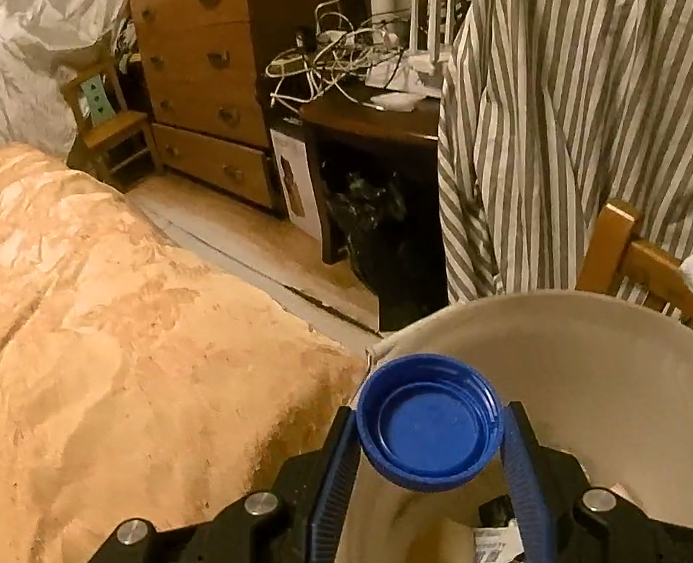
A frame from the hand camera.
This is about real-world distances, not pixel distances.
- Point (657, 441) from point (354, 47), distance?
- I'd say 1014 millimeters.
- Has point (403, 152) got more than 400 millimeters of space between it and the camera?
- Yes
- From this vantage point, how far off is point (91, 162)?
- I'd say 1637 millimeters.
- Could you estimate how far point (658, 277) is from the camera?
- Roughly 290 millimeters from the viewpoint.
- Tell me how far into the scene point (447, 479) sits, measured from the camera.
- Looks like 100 millimeters.
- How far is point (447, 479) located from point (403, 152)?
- 725 millimeters
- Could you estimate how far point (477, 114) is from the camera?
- 632 millimeters or so.
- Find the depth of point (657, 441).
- 237 millimeters or so.
